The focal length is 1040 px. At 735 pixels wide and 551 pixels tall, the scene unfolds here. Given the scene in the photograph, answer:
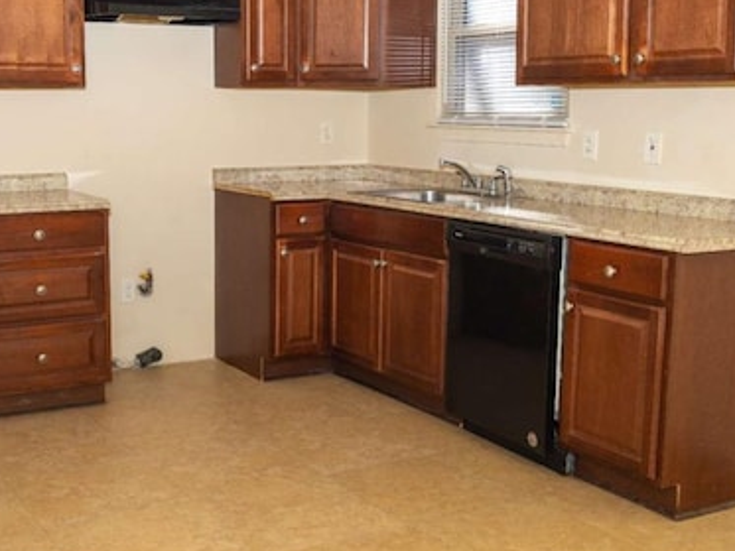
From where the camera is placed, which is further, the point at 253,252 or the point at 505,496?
the point at 253,252

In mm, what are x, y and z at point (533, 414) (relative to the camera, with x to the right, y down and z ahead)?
(579, 487, 3761)

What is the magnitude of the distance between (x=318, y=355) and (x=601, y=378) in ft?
5.72

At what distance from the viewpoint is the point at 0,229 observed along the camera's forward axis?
160 inches

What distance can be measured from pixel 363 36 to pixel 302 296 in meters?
1.24

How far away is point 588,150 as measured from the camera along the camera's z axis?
4238 mm

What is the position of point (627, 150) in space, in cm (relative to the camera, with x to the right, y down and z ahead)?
(99, -48, 407)

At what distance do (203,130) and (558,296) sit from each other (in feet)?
7.27

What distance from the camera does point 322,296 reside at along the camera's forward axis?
191 inches

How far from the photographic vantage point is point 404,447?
3987 mm

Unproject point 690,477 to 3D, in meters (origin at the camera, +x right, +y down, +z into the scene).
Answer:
(1.00, 0.62, 3.37)

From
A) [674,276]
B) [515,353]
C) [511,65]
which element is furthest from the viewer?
[511,65]

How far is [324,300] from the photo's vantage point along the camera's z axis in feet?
15.9

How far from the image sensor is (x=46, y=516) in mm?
3243

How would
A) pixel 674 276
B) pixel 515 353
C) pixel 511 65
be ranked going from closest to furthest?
pixel 674 276, pixel 515 353, pixel 511 65

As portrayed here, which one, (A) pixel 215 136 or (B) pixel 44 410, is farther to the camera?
(A) pixel 215 136

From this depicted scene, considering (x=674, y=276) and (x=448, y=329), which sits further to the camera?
(x=448, y=329)

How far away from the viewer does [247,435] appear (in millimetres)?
4067

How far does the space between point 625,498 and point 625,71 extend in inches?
56.3

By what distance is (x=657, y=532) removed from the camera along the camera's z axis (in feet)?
10.7

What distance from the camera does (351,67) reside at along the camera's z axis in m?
4.84

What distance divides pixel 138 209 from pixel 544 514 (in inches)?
99.7

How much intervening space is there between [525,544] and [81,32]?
272cm
